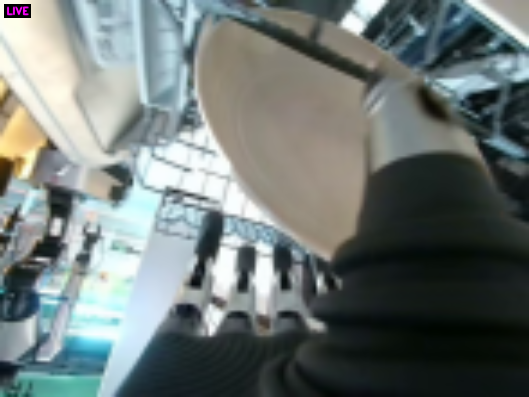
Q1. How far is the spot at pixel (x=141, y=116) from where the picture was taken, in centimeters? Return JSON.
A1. {"answer_cm": 39.3}

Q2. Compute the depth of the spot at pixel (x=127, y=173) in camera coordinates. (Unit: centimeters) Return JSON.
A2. {"answer_cm": 167.8}

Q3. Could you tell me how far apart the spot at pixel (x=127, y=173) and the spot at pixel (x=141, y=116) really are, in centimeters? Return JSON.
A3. {"answer_cm": 147.1}

